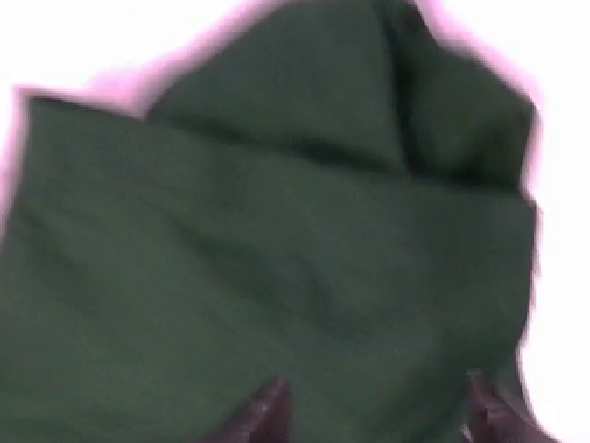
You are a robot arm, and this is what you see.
depth to the point at (575, 295) - 23cm
the point at (349, 46) distance from viewpoint - 24cm
depth at the point at (428, 419) - 23cm
the point at (354, 168) z-depth - 24cm
